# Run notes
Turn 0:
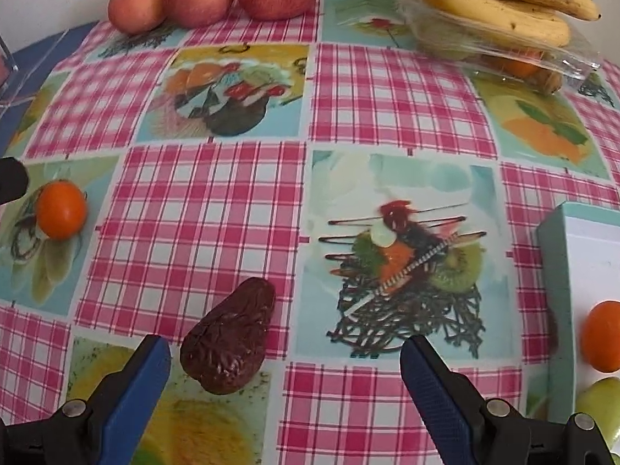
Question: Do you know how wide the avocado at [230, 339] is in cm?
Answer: About 3.0 centimeters.

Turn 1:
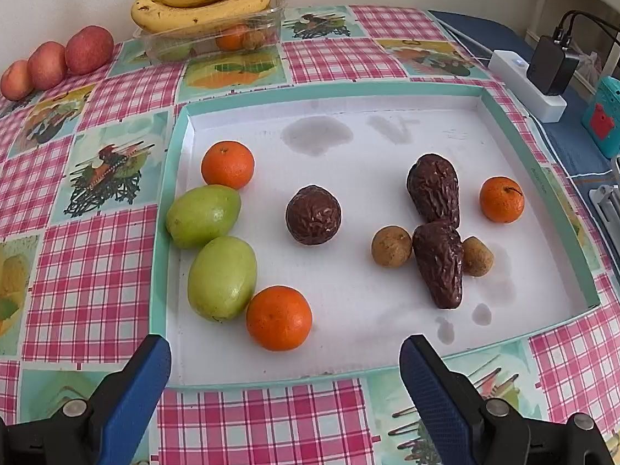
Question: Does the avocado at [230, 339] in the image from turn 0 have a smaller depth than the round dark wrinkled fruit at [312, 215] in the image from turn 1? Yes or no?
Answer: Yes.

